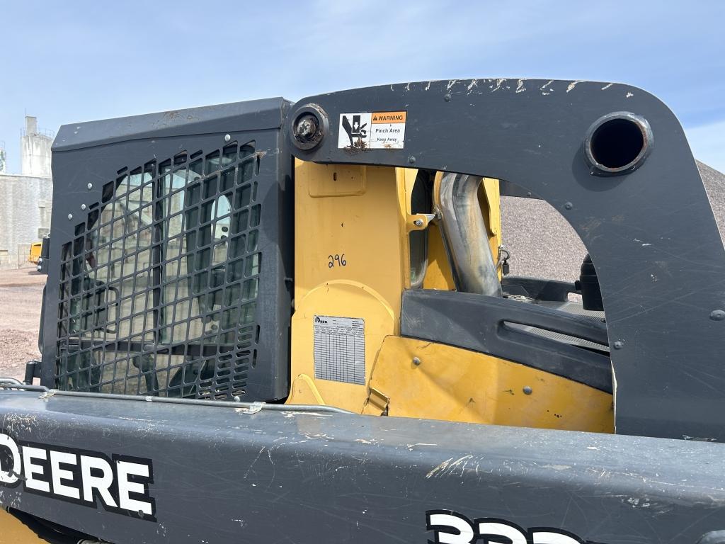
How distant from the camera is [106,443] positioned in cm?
176

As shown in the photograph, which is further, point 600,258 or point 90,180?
point 90,180

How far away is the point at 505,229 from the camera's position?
48.0ft

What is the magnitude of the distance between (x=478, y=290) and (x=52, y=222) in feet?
5.61

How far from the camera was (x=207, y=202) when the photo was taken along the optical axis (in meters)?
2.22

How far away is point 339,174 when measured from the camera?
2.09m

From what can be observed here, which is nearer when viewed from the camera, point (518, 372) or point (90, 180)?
point (518, 372)

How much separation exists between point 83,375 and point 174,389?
1.48ft

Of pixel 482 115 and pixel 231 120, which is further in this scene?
pixel 231 120

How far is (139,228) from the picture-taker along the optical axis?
235 centimetres

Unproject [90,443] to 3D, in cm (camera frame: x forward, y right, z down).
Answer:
(179, -77, 49)

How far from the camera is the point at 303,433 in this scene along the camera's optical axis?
1585 mm

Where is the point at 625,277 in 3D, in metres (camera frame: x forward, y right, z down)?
(1.52, 0.64, 0.01)

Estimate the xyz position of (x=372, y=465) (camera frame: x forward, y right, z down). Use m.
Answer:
(1.43, 0.02, 0.44)

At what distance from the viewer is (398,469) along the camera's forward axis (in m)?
1.40

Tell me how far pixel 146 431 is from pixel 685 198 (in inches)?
58.6

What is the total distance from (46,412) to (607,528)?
1.59 metres

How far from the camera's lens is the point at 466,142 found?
5.65 feet

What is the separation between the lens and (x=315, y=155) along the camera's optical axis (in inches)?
77.0

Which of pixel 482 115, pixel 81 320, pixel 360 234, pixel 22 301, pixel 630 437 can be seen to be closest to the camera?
pixel 630 437

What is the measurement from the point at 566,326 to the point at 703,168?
15.7m

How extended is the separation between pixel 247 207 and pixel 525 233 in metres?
13.1

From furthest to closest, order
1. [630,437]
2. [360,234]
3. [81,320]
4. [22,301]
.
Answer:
[22,301] → [81,320] → [360,234] → [630,437]
